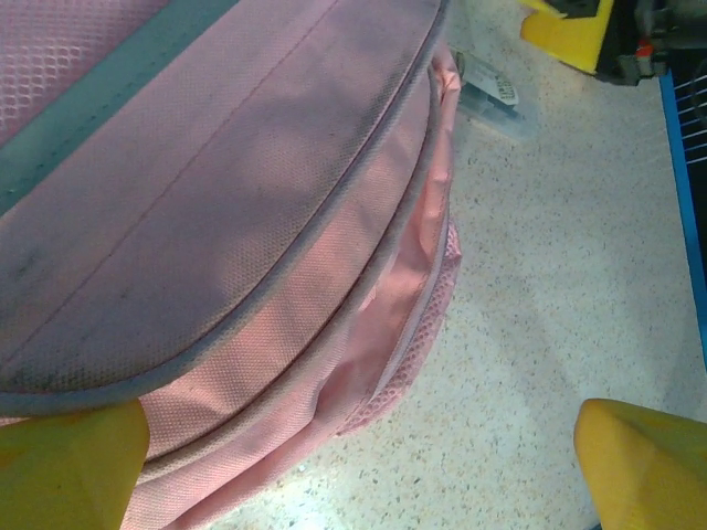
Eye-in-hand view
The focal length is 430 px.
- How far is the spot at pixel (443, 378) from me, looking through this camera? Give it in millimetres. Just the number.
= 303
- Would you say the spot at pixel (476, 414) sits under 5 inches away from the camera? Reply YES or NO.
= NO.
